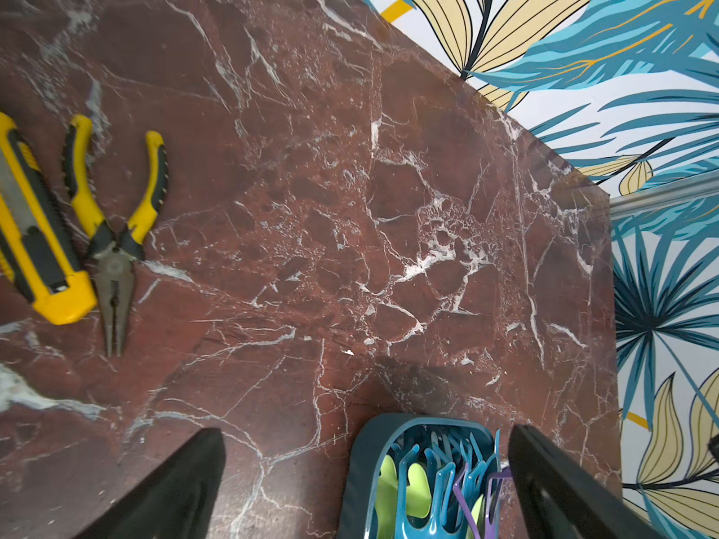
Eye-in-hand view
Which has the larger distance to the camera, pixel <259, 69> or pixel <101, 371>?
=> pixel <259, 69>
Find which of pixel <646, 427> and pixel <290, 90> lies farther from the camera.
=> pixel <646, 427>
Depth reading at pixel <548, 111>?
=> approx. 50.9 centimeters
